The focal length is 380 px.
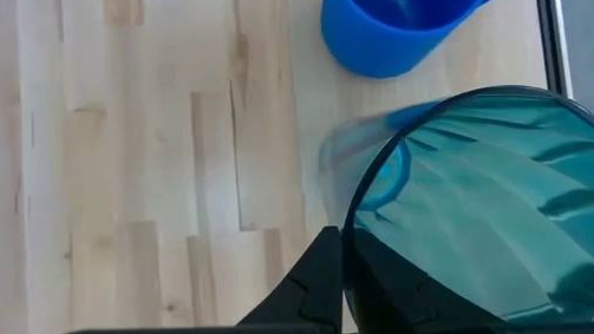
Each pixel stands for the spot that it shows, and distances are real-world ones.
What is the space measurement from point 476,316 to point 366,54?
0.657 ft

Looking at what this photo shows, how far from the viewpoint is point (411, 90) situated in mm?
285

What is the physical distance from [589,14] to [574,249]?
1.67 meters

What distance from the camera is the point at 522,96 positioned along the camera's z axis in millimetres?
116

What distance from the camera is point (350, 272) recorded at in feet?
0.31

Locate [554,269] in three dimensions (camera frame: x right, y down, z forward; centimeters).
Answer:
(9.1, 3.6, 12.9)

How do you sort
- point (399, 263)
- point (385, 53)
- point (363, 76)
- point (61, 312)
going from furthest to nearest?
point (61, 312) → point (363, 76) → point (385, 53) → point (399, 263)

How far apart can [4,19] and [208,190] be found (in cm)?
28.6

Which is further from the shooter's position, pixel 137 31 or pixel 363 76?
pixel 137 31

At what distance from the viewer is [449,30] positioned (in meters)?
0.20

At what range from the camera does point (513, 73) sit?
0.29 metres

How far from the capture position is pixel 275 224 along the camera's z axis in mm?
418

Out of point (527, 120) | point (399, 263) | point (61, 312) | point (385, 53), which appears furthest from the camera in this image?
point (61, 312)

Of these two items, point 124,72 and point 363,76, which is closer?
point 363,76

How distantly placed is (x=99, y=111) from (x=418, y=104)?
13.12 inches

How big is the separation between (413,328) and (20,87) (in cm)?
49.4

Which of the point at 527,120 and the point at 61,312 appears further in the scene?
the point at 61,312

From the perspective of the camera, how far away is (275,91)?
0.43m

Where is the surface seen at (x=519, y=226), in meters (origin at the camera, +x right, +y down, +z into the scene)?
(0.080, 0.021, 0.133)

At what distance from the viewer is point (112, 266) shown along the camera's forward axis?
41.0 cm

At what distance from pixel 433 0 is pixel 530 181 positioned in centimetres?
16.8

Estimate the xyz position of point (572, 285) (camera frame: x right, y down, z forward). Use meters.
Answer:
(0.096, 0.041, 0.127)

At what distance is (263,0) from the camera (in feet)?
1.45
